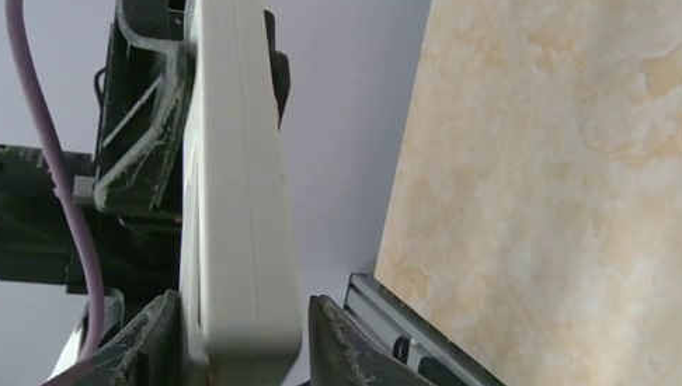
Quick one: how much further out is the point at (671, 354) than the point at (195, 288) (inches)?
Answer:
around 9.7 inches
Quick one: how much further out is the point at (431, 176) than the point at (494, 337) (inches)?
Answer:
around 5.0 inches
Quick one: how much further out is the point at (37, 308) than the point at (24, 236) (inches)?
Answer:
around 14.4 inches
the camera and the point at (32, 233) less than 30 inches apart? Write 1 for yes and 0 for no.
Answer:
1
how far is it the point at (671, 354) to the point at (37, 308)
In inches, please.
Answer:
around 23.9 inches
Measure how far the point at (24, 236) and the point at (32, 233) are from each other. In inches, please.
Answer:
around 0.2 inches
